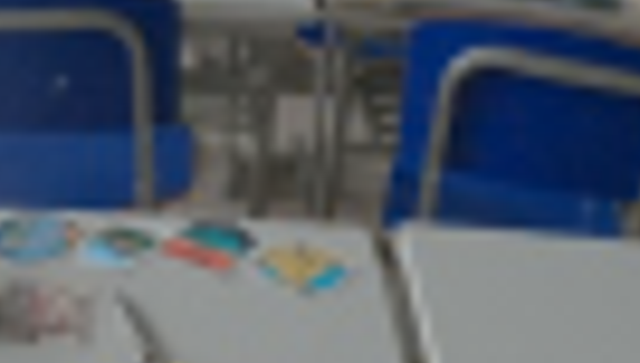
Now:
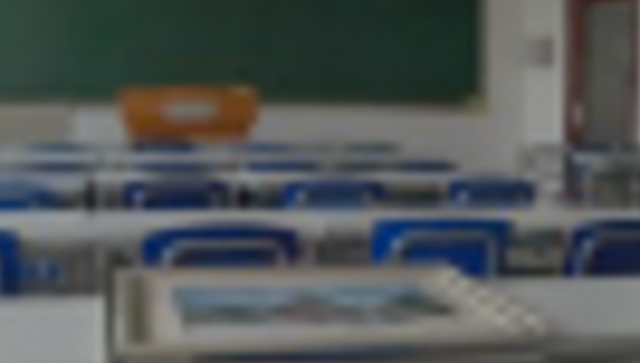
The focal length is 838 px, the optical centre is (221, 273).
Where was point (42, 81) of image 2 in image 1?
out of view
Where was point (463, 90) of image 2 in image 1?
out of view
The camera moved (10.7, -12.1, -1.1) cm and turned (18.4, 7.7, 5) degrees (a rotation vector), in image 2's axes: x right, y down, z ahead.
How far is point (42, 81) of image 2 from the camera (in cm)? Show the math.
In image 1: out of view, so can't triangulate
Depth by eye ≈ 669.8 cm
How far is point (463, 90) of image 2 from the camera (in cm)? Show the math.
In image 1: out of view, so can't triangulate
Depth by eye ≈ 734.5 cm
